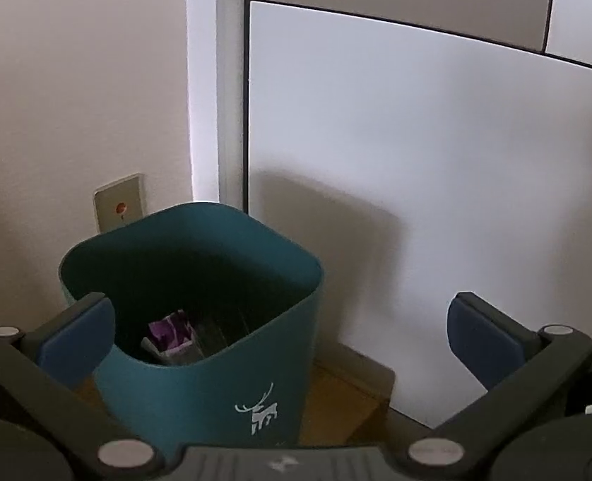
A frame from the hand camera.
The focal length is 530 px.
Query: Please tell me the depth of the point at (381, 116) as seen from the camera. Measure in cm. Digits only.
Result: 69.6
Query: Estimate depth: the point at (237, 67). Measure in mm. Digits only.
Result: 829
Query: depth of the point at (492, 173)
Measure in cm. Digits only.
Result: 62.3
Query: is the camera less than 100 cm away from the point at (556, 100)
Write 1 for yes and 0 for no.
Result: 1
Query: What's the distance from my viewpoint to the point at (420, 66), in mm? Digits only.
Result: 628
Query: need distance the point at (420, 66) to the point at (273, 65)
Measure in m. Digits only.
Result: 0.253
